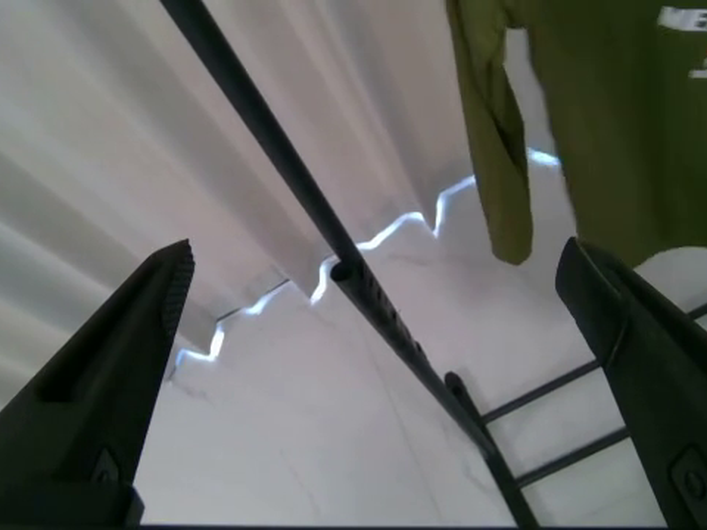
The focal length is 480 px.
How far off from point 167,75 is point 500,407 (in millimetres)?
963

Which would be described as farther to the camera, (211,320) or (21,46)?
(211,320)

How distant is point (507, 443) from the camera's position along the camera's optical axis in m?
0.99

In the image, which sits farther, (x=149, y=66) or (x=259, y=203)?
(x=259, y=203)

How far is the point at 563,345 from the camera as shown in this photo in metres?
1.06

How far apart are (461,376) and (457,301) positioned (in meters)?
0.20

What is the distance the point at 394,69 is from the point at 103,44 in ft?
1.99

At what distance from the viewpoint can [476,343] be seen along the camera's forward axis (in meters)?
1.14

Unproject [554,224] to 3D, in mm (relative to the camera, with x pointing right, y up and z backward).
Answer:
(512, 103, -1235)

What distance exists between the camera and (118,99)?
87.2 centimetres

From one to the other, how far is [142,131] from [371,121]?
1.700 feet

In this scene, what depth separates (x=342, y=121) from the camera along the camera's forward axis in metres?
1.15

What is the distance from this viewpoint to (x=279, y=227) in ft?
4.24

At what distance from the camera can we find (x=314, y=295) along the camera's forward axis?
1422 millimetres

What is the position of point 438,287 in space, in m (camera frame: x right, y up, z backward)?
(0.222, -0.060, -1.268)

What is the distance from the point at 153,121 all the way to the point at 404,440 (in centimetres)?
85.3

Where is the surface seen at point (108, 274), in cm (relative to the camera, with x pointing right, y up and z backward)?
(-59.4, -2.3, -114.2)

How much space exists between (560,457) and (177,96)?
1.04 m

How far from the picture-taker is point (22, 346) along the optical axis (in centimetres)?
115.5

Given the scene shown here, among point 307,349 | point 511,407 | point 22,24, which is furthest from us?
point 307,349

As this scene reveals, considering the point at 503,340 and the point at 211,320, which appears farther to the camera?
the point at 211,320

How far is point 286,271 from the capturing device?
1345 mm

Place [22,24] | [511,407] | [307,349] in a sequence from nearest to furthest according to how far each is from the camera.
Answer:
[22,24] < [511,407] < [307,349]
